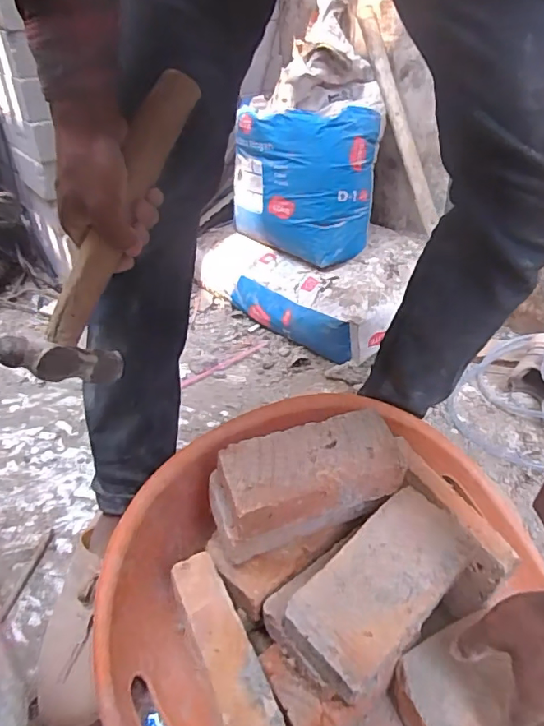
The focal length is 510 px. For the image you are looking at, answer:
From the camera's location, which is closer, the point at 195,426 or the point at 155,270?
the point at 155,270

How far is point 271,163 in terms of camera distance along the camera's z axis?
2.984ft

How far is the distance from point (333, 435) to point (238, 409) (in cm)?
34.9

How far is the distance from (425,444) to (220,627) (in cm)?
31.6

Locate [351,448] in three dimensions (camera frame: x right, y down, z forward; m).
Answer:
(0.083, 0.085, 0.529)

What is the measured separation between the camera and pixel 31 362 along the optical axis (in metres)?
0.46

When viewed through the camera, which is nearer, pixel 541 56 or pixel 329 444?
pixel 541 56

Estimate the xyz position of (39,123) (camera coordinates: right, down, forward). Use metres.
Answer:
(-0.449, -0.469, 0.973)

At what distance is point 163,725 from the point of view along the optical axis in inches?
19.08

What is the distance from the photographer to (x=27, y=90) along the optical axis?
95.3 cm

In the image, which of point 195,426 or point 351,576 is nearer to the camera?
point 351,576

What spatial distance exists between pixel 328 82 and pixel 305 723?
3.184 ft

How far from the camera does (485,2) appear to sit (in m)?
0.38

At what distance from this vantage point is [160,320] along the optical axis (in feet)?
1.84

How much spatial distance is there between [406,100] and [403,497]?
2.652 ft

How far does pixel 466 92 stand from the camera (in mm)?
426

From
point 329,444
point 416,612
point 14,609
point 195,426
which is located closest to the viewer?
point 416,612

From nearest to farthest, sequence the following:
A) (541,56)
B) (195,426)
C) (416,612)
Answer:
(541,56) < (416,612) < (195,426)

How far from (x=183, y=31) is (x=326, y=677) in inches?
23.22

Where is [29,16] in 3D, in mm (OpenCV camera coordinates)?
(-178, -256, 362)

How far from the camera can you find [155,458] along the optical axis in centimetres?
59.7

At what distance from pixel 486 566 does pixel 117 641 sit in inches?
14.25

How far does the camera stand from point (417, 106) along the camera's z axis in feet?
3.15
